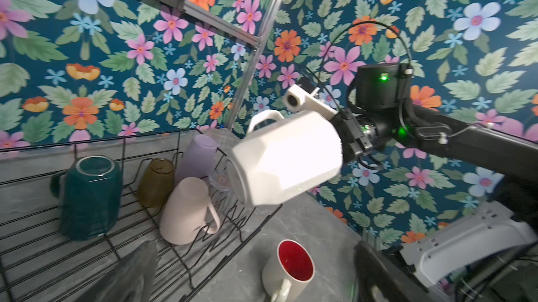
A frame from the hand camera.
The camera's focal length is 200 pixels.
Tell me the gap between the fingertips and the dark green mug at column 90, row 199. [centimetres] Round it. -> About 33 cm.
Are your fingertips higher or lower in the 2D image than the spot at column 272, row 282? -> Higher.
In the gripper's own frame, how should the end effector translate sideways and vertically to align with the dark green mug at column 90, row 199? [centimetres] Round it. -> 25 cm left, 12 cm down.
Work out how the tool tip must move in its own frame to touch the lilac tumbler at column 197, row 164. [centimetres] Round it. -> 13 cm left, 17 cm down, 33 cm forward.
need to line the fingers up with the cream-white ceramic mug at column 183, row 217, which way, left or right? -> Left.
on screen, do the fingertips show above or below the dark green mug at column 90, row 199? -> Below.
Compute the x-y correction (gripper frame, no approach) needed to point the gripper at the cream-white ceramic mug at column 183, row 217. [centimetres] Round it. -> 13 cm left, 19 cm down.
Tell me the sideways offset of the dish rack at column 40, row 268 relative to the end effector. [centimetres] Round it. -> 32 cm left.
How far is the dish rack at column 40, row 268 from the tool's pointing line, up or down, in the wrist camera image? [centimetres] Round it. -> 20 cm down.
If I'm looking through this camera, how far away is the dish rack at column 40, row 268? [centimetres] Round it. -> About 29 cm.
